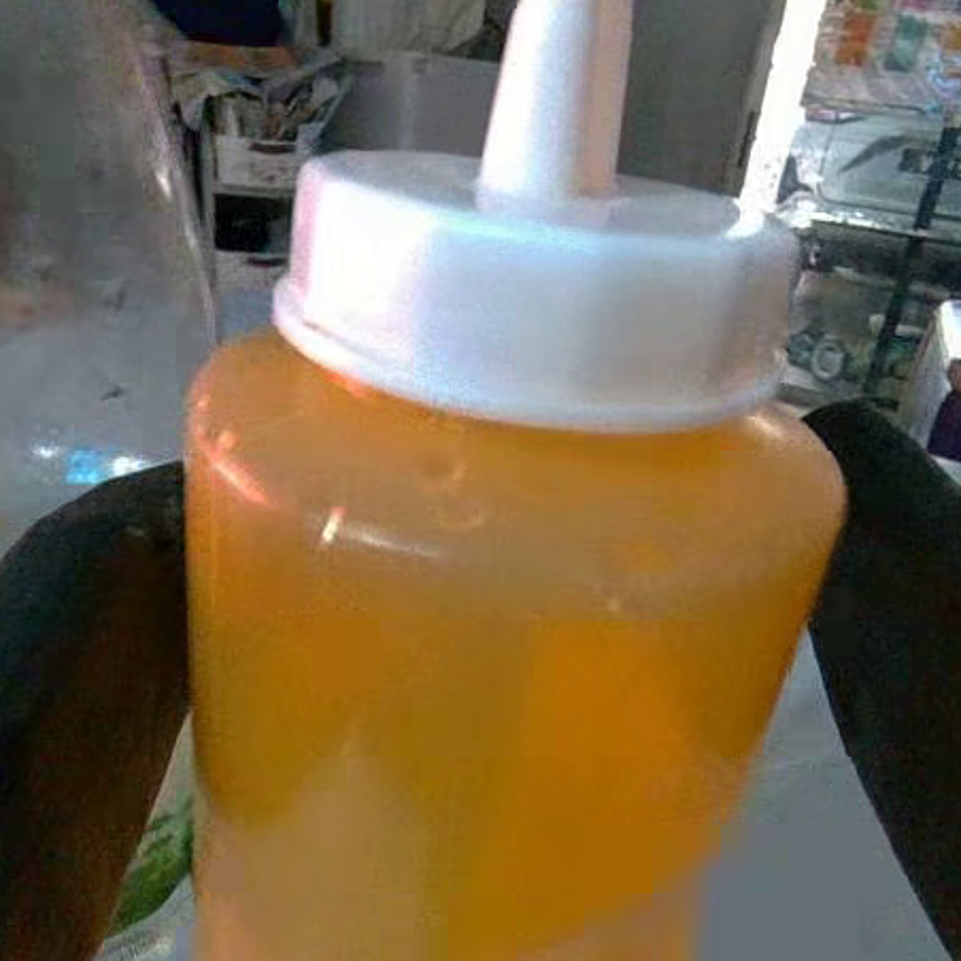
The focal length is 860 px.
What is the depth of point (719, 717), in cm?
6.8
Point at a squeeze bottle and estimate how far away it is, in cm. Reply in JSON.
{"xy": [513, 530], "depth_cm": 5.6}
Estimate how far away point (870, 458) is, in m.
0.078
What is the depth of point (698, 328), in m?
0.058
